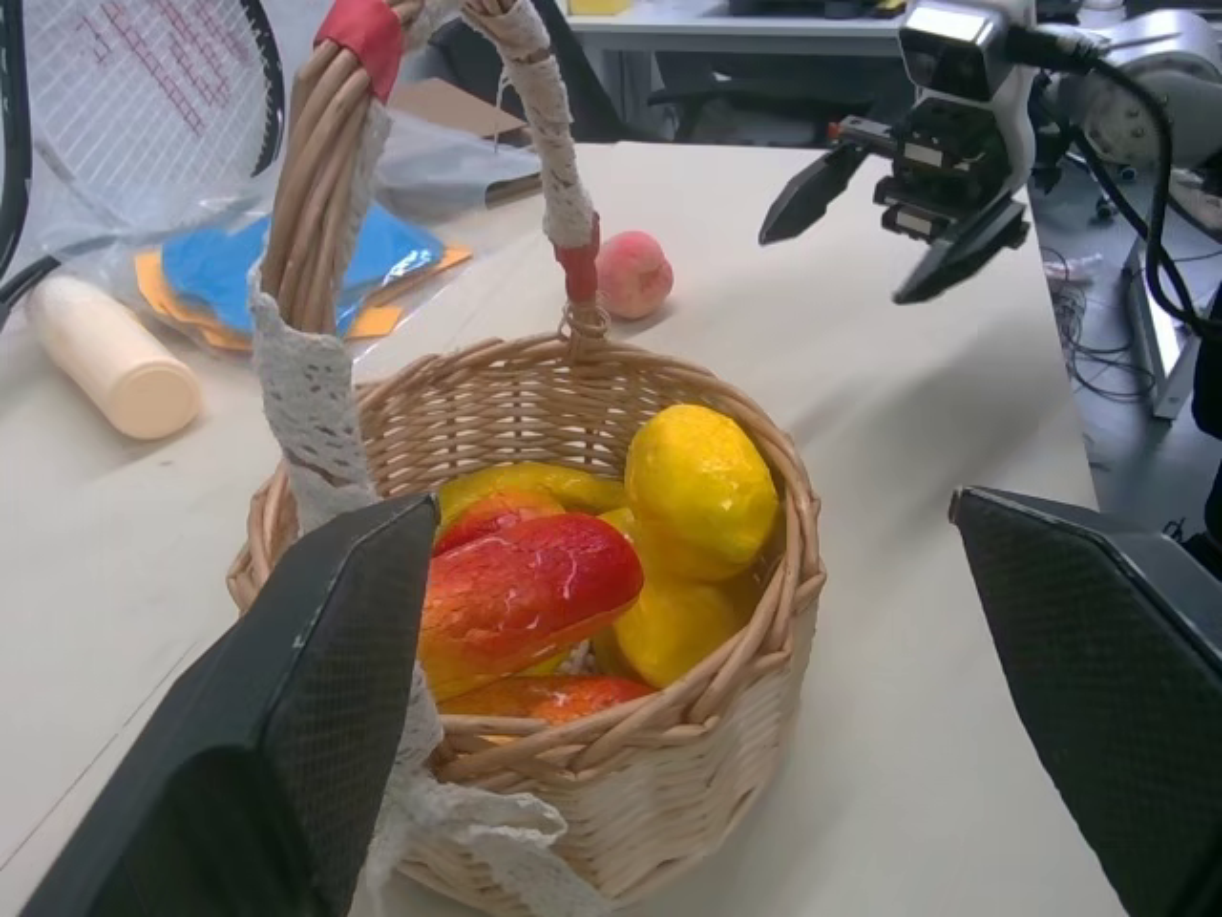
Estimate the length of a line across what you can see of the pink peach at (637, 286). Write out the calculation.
True size ≈ 5.7 cm
Endpoints: (624, 234), (645, 316)
Apparent size = √((645 − 624)² + (316 − 234)²) = 85 px
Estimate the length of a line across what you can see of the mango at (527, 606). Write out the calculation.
True size ≈ 4.4 cm
Endpoints: (498, 531), (547, 657)
Apparent size = √((547 − 498)² + (657 − 531)²) = 135 px
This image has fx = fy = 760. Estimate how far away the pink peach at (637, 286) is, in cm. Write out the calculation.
Distance from the camera = focal length × true size ÷ apparent size = 760 × 5.7 ÷ 85 = 51.0 cm
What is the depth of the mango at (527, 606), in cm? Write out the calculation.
Distance from the camera = focal length × true size ÷ apparent size = 760 × 4.4 ÷ 135 = 24.8 cm
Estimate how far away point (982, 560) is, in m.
0.095
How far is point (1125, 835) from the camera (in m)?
0.068
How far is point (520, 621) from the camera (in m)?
0.227
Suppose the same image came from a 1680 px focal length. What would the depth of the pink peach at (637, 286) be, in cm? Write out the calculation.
Distance from the camera = focal length × true size ÷ apparent size = 1680 × 5.7 ÷ 85 = 112.7 cm
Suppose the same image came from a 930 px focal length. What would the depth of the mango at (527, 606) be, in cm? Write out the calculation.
Distance from the camera = focal length × true size ÷ apparent size = 930 × 4.4 ÷ 135 = 30.3 cm
